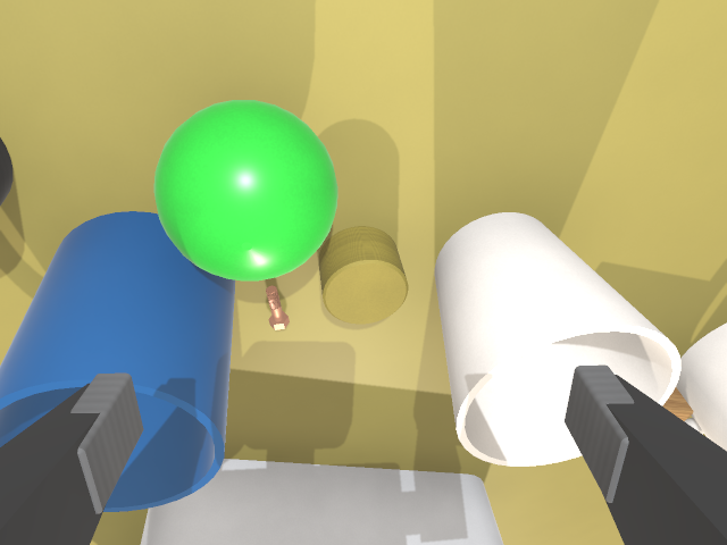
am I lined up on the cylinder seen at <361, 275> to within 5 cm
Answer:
yes
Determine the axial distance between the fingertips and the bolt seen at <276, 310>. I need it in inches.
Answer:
It's 5.3 in.
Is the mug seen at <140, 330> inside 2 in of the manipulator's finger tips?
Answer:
no
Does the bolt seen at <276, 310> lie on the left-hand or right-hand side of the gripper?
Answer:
The bolt seen at <276, 310>? left.
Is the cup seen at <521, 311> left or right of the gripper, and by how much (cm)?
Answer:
My estimate is 5.4 cm right.
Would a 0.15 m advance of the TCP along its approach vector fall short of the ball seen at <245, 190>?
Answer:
no
